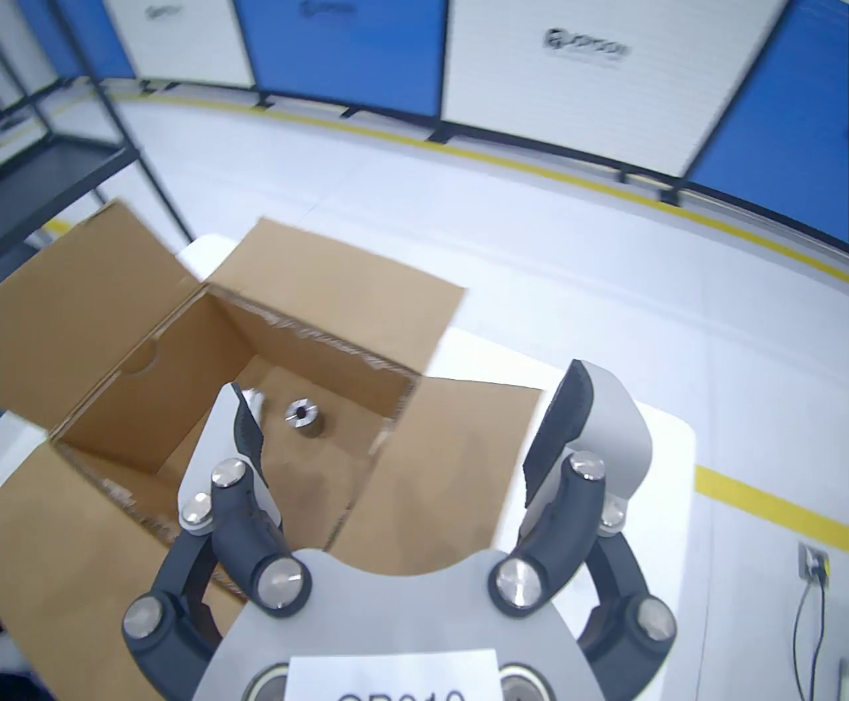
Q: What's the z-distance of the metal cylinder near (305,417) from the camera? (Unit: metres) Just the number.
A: 0.419
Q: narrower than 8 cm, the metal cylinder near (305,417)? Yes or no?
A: yes
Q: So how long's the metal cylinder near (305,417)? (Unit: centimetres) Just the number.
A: 5.5
